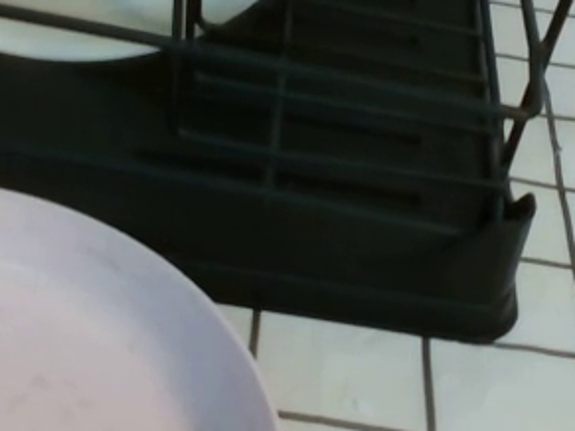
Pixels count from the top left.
### Straight-line distance, pixel (275, 283) to pixel (427, 331), in millimetres?
46 millimeters

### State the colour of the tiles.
The tiles are white or off-white.

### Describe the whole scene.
A dark wire dish rack sits in a matching tray on a white tiled surface with dark grout lines. A pale, round plate or dish fills the lower left corner, and part of another pale, rounded item shows at the upper left. The image is a little blurry.

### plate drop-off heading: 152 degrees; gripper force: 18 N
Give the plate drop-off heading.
152 degrees

### What's the distance from my viewpoint to pixel (427, 331), in millimetres?
343 millimeters

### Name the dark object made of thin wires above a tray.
A dish drying rack

### 200 millimeters — is the rack at (303, 174) closer than that to the camera? (Y/N)
N

